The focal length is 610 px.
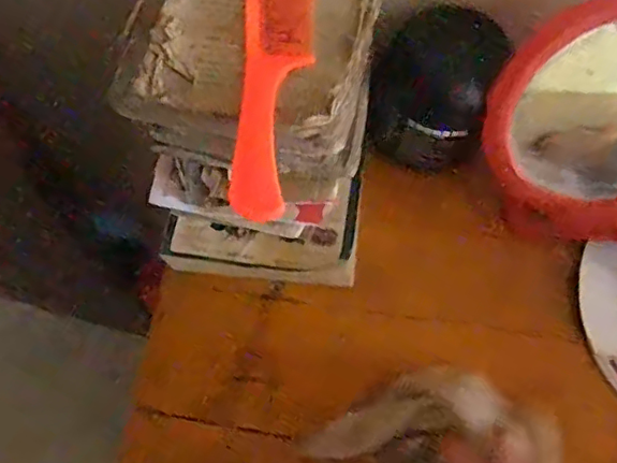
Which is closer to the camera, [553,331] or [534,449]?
[534,449]

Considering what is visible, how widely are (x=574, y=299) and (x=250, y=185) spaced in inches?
13.79

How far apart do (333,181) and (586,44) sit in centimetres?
21.3

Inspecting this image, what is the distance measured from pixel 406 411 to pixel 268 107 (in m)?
0.279

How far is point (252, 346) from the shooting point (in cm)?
54.0

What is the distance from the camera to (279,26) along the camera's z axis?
15.88 inches

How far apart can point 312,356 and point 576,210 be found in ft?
0.860

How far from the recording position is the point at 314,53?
0.399 meters

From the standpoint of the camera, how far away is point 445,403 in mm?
501

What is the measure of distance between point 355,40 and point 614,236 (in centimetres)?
32.1

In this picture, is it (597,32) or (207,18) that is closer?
(207,18)

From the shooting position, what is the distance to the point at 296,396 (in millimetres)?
528

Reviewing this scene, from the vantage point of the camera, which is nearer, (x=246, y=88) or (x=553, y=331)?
(x=246, y=88)

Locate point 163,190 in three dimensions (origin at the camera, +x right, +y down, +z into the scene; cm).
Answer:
(-11.7, -3.3, 48.2)

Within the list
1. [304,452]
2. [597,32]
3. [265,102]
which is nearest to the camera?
[265,102]

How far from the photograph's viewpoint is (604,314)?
556 millimetres

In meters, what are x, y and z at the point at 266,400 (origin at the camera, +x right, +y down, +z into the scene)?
(-0.037, 0.146, 0.530)

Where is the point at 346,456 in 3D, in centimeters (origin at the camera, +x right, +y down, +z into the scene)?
(2.9, 18.2, 50.1)

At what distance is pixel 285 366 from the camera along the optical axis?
1.760 feet

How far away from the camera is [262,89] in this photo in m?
0.385

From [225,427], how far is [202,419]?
22 mm

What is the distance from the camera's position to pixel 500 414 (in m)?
0.507

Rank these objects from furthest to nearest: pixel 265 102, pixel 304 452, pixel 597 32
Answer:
pixel 304 452 > pixel 597 32 > pixel 265 102
